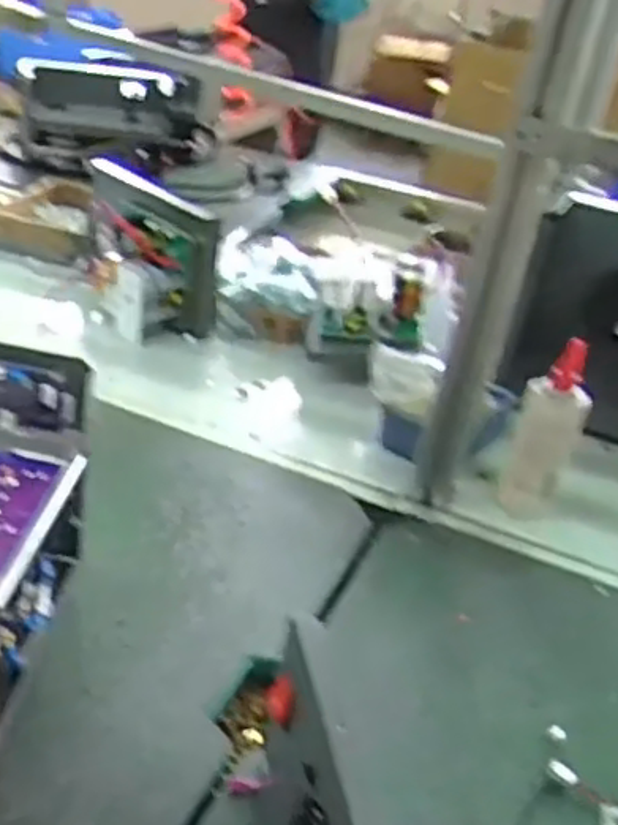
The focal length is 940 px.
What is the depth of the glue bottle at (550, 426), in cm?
86.3
